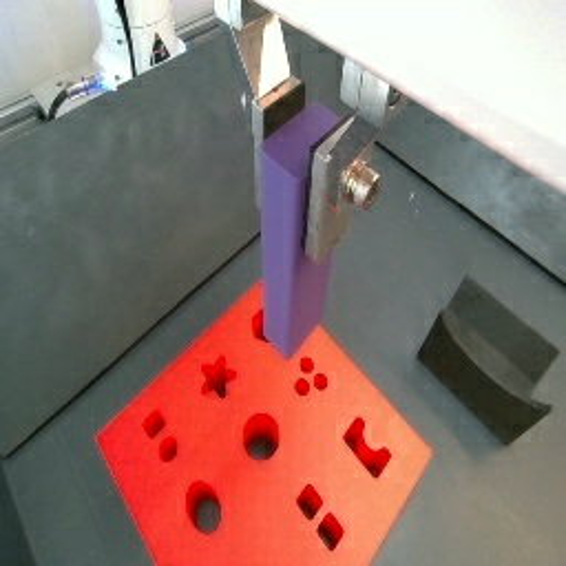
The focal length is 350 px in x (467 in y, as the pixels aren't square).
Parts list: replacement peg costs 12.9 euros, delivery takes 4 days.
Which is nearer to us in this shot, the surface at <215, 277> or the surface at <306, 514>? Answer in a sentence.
The nearer to the camera, of the surface at <215, 277> and the surface at <306, 514>, is the surface at <306, 514>.
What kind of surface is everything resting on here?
A flat, dark grey surface
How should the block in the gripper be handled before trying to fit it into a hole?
Hold it upright and line it up first
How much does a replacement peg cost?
12.9 euros
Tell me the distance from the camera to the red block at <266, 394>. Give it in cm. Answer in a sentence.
Along the camera's viewing axis, the red block at <266, 394> is 35.3 centimeters out.
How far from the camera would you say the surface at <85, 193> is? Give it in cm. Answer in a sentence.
The surface at <85, 193> sits 38.6 centimeters from the camera.
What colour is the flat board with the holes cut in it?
Red
